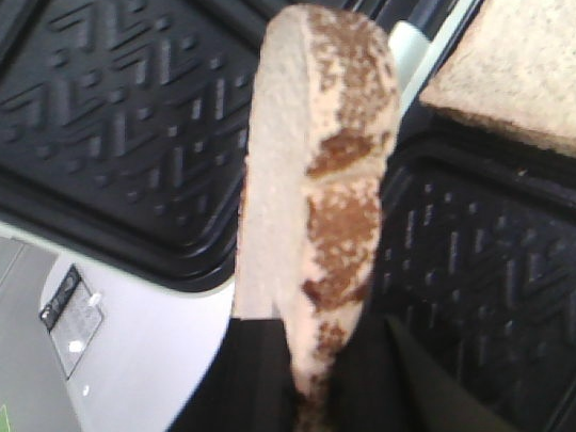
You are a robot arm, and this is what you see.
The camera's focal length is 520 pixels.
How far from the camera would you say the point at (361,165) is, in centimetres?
Roughly 8.7 centimetres from the viewpoint.
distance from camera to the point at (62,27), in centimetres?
Close to 19.8 centimetres.
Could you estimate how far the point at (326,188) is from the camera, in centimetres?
Close to 8.7 centimetres.
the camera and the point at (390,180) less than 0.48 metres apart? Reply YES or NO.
YES
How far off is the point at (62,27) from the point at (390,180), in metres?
Straight line: 0.142 metres.
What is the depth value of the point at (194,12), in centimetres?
Its depth is about 21.2 centimetres.
